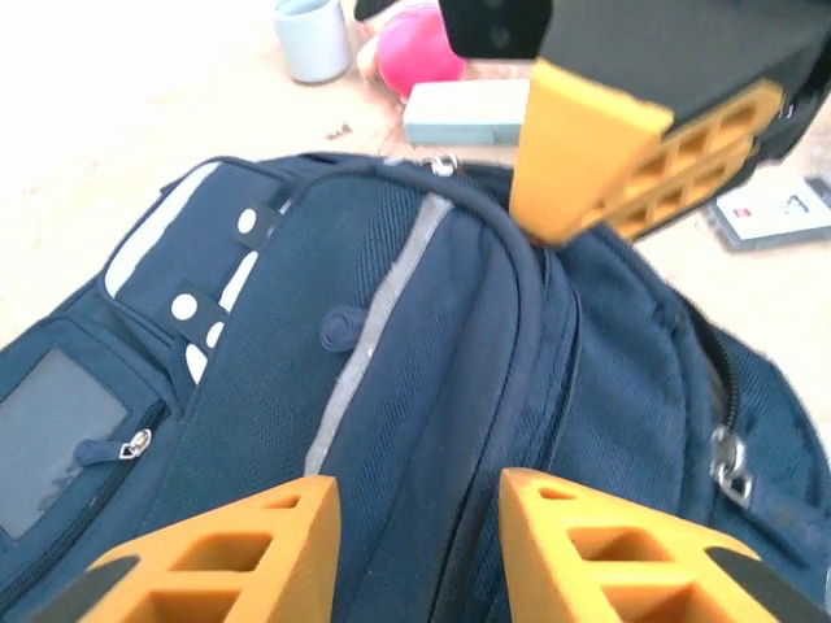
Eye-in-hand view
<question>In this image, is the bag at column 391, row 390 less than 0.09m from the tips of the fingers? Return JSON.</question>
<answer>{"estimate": true}</answer>
